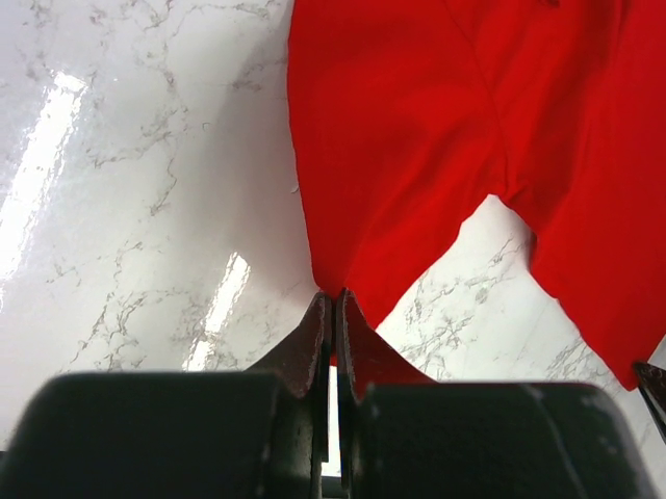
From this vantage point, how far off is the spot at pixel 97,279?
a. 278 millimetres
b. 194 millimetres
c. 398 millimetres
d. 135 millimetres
b. 194 millimetres
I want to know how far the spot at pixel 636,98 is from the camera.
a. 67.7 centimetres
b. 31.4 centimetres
b. 31.4 centimetres
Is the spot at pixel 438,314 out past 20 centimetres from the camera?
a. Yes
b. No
a. Yes
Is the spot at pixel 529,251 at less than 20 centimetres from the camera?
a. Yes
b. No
b. No
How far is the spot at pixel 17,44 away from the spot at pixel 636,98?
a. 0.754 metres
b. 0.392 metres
b. 0.392 metres
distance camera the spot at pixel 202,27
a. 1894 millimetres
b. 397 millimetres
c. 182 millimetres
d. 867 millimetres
c. 182 millimetres
